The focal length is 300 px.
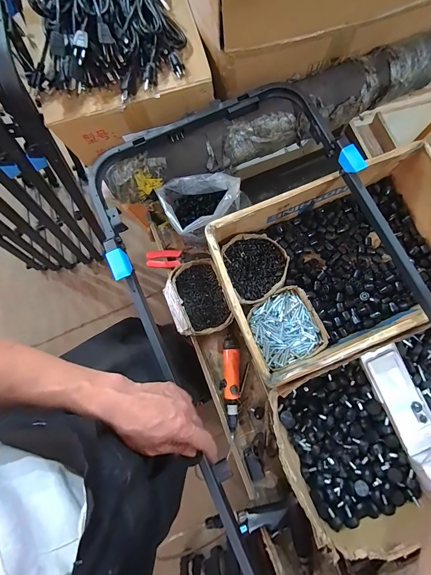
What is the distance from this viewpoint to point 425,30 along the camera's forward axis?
591 mm

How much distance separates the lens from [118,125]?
0.623 m

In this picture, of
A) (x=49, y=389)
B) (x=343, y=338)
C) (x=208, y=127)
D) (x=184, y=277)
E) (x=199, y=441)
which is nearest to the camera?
(x=49, y=389)

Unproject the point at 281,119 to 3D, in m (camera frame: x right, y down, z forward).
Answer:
(0.147, -0.367, 0.604)

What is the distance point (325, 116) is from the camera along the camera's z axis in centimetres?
61.6

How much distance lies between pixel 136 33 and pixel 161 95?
12.0 centimetres

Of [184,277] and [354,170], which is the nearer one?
[354,170]

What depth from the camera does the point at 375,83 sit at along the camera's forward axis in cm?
61.3

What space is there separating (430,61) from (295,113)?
360mm

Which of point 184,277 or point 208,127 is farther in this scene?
point 184,277

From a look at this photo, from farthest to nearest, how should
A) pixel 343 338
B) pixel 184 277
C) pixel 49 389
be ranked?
pixel 184 277
pixel 343 338
pixel 49 389

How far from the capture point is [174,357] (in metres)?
1.203

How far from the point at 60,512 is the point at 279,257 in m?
0.562

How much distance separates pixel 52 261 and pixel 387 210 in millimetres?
1405

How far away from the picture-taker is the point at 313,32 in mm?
522

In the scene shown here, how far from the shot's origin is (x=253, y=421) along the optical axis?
2.526 ft

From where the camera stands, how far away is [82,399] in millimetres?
406

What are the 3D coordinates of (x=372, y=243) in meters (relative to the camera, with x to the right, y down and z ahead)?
(0.407, -0.118, 0.726)

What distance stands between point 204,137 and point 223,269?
0.293 m

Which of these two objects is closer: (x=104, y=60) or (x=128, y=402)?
(x=128, y=402)

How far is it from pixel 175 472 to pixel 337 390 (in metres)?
0.372

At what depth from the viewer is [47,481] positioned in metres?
0.310

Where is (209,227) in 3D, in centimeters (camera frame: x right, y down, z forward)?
(-0.9, -12.8, 60.6)
